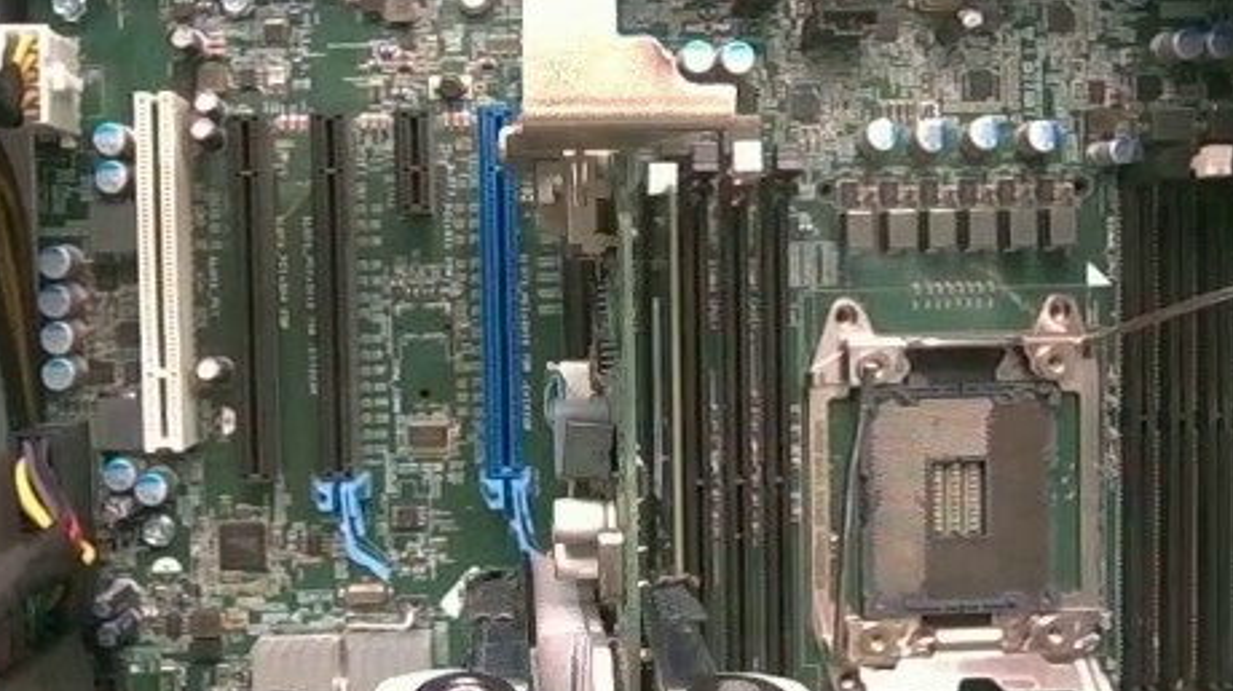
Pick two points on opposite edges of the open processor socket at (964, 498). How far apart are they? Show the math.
Real span ≈ 7.6 cm
Endpoints: (811, 501), (1098, 496)
Span in pixels = √((1098 − 811)² + (501 − 496)²) = 287 px
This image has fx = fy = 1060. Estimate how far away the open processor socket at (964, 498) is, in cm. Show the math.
Depth = focal length × real span ÷ span in pixels = 1060 × 7.6 ÷ 287 = 28.1 cm
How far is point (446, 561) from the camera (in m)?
0.267
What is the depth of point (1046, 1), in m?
0.269
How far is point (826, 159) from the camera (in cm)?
26.8
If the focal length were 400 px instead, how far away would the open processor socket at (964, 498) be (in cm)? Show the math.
Depth = focal length × real span ÷ span in pixels = 400 × 7.6 ÷ 287 = 10.6 cm
